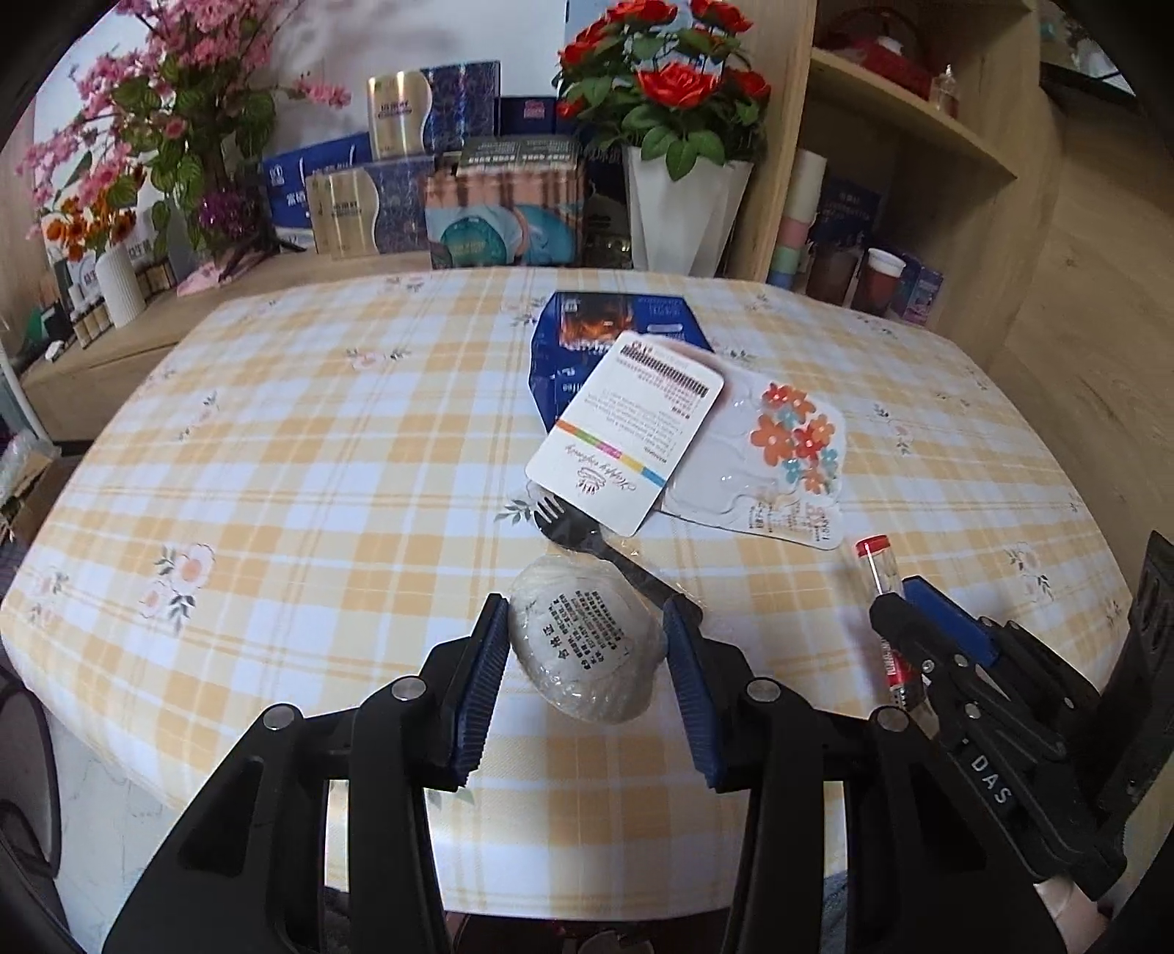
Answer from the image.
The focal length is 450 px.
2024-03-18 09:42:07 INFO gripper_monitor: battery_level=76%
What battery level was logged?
76%
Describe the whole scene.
A table covered with a yellow and white plaid cloth holds a fork, some flat packaging and a red-capped tube, while black gripper jaws with blue pads hold a wrapped whitish item. Behind the table are boxes, pink flowers and a white pot of red flowers. Wooden shelves with various items stand on the right.
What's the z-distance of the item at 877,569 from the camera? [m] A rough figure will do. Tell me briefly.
Looks like 0.17 metres.
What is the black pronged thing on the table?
It is a black plastic fork.
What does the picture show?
A gripper holds a whitish plastic-wrapped item over a table with a plaid tablecloth, with a fork, packaging and a red-capped tube nearby.
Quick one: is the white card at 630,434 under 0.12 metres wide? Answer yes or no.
yes
